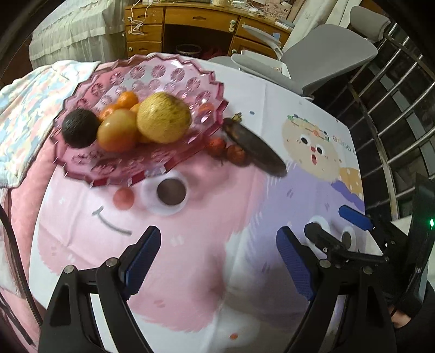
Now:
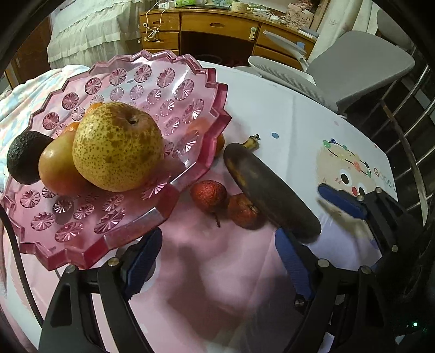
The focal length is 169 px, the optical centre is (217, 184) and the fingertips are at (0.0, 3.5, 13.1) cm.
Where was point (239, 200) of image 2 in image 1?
[234, 148]
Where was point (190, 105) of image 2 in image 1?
[199, 94]
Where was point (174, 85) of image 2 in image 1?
[185, 81]
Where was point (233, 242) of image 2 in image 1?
[231, 173]
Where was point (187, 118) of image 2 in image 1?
[198, 103]
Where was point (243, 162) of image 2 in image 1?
[235, 126]
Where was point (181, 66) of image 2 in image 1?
[189, 67]
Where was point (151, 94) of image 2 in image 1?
[167, 86]
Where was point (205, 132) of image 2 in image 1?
[215, 110]
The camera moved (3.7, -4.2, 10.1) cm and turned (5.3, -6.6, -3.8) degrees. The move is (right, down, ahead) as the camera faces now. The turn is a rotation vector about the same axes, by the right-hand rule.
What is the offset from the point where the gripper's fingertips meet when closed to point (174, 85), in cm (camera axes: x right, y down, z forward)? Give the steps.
Same point in image 1: (185, 81)
Lens distortion: large, but it has little effect on this depth
Without the rotation = (185, 81) rotated by (-5.3, 6.6, 3.8) degrees = (212, 101)
Disparity in x = 212 - 174 = 38 px
Pixels from centre = 212 - 217 = -5 px
Depth = (focal length · move right - pixels from centre · move ahead) / disparity = (169 · 3.7 - (-5) · 10.1) / 38 = (625.3 - (-50.5)) / 38 = 675.8 / 38 = 17.8 cm
Right of the camera ≈ -5.3 cm
Down from the camera ≈ -12.3 cm
From the fingertips = (right, down, depth) - fingertips = (-5.3, -12.3, 17.8) - (0.0, 3.5, 13.1) = (-5.3, -15.8, 4.7) cm
If I closed now, would that point be between the fingertips? no
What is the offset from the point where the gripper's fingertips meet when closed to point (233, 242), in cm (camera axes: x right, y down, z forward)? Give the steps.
Same point in image 1: (231, 173)
Lens distortion: small
Without the rotation = (231, 173) rotated by (-5.3, 6.6, 3.8) degrees = (251, 190)
Disparity in y = 190 - 242 = -52 px
Pixels from centre = 190 - 184 = 6 px
Depth = (focal length · move down - pixels from centre · move ahead) / disparity = (169 · (-4.2) - 6 · 10.1) / (-52) = (-709.8 - 60.6) / (-52) = -770.4 / (-52) = 14.8 cm
Right of the camera ≈ 1.5 cm
Down from the camera ≈ 5.3 cm
From the fingertips = (right, down, depth) - fingertips = (1.5, 5.3, 14.8) - (0.0, 3.5, 13.1) = (1.5, 1.8, 1.7) cm
If I closed now, would that point be between the fingertips? no
